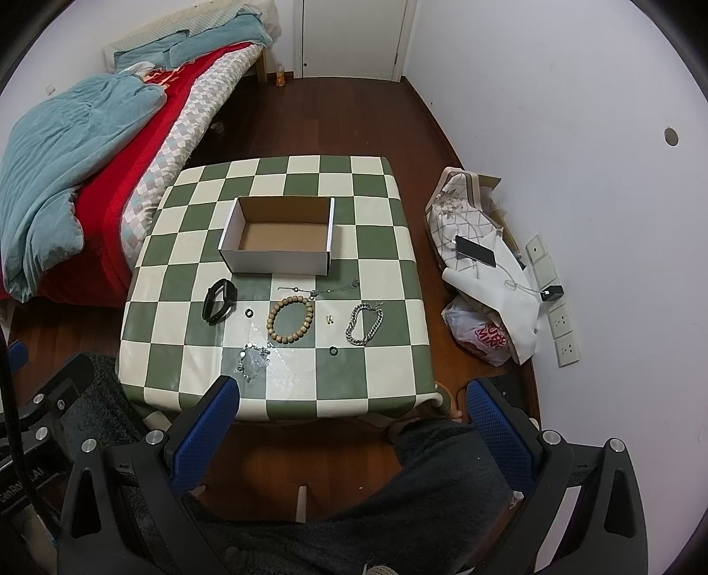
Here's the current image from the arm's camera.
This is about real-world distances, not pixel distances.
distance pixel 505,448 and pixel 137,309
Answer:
22.8 inches
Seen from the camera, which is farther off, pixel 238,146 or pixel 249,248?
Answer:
Pixel 238,146 is the more distant one.
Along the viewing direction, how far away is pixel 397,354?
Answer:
About 16.9 inches from the camera.
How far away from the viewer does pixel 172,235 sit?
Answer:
Approximately 19.1 inches.
